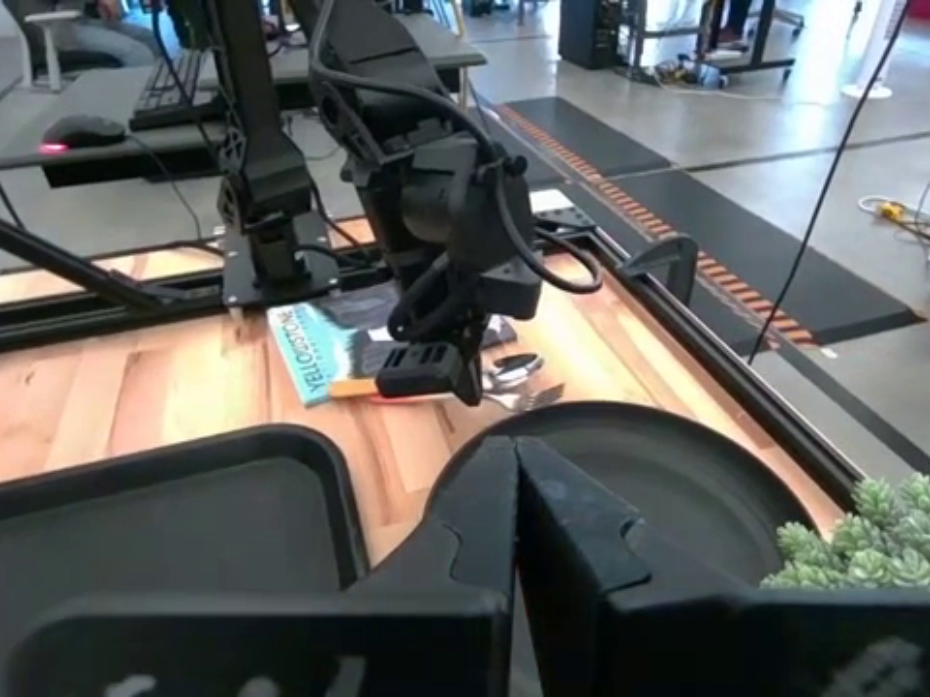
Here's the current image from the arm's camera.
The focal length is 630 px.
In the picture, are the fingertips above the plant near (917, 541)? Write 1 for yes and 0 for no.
1

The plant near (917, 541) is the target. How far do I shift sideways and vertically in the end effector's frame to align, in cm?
19.0 right and 11.6 down

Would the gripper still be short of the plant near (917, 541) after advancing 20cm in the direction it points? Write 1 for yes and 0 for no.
0

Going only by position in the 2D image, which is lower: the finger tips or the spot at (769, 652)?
the spot at (769, 652)

